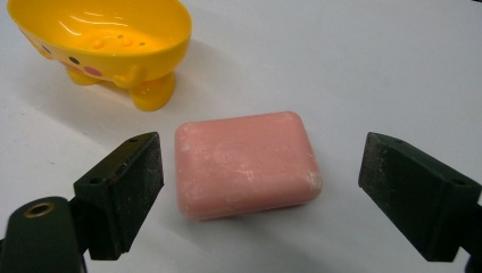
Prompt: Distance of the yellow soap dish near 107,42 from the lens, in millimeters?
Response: 182 millimeters

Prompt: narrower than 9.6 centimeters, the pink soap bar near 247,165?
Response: yes

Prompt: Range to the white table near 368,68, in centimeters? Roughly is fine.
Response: 21 centimeters

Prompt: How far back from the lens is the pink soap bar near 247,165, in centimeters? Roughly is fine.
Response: 13 centimeters

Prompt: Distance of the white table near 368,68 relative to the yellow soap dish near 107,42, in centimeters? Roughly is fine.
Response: 21 centimeters

